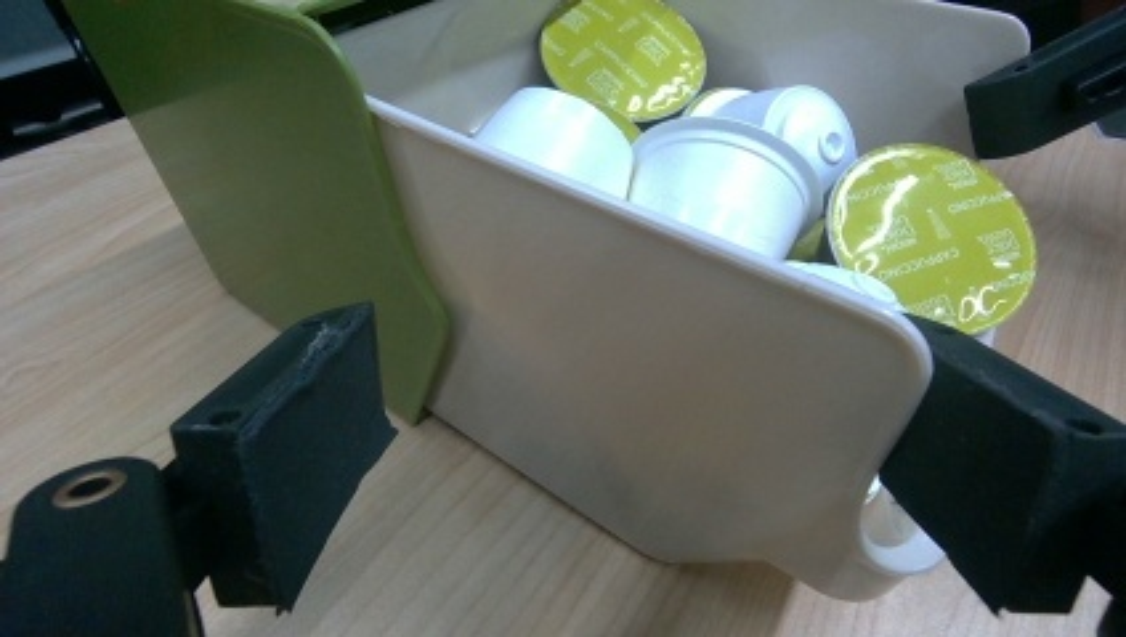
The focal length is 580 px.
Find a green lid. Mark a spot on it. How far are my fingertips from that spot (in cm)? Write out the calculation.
Where the fingertips would meet: at (612, 357), depth ≈ 11.4 cm
Green lid: at (928, 224), depth ≈ 14.6 cm
Ahead = object depth - fingertip depth = 14.6 - 11.4 = 3.2 cm
Right of the fingertips ≈ 8.3 cm
Down from the fingertips ≈ -3.2 cm
Distance = √(ahead² + right² + down²) = √(3.2² + 8.3² + (-3.2)²) = 9.5 cm
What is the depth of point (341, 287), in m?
0.160
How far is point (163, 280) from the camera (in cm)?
25.0
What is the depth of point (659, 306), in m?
0.083
